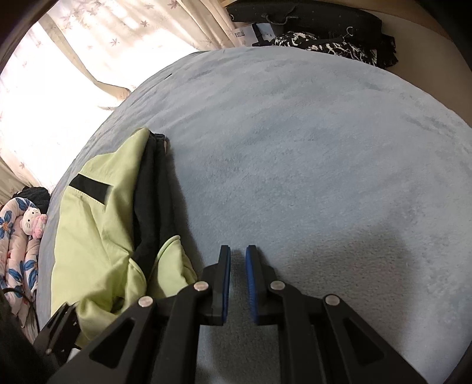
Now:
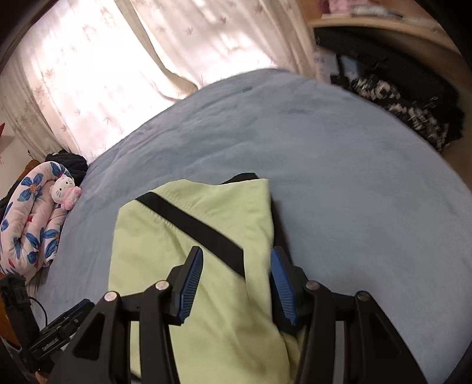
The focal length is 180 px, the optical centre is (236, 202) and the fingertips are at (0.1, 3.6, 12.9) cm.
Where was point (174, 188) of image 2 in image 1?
[91, 164]
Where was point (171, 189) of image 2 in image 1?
[89, 166]
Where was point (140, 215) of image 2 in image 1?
[69, 195]
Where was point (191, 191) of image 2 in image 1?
[101, 162]
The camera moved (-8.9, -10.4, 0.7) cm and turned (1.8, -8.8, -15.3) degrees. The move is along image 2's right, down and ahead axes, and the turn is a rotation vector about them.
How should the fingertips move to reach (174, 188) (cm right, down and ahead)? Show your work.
Match in image 1: (91, 164)
Lens distortion: too large to triangulate
Estimated depth ≈ 26.3 cm
Right of the camera ≈ -9.4 cm
Down from the camera ≈ -2.2 cm
From the fingertips = (right, down, depth) - fingertips = (-9.4, -2.2, 26.3) - (0.1, 3.6, 12.9) = (-9.5, -5.8, 13.4) cm
Between the fingers? no
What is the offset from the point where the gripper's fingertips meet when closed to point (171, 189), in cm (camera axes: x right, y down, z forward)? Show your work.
Match in image 1: (89, 166)
Lens distortion: too large to triangulate
Estimated depth ≈ 26.3 cm
Right of the camera ≈ -9.8 cm
Down from the camera ≈ -2.0 cm
From the fingertips = (right, down, depth) - fingertips = (-9.8, -2.0, 26.3) - (0.1, 3.6, 12.9) = (-9.9, -5.6, 13.4) cm
Between the fingers? no
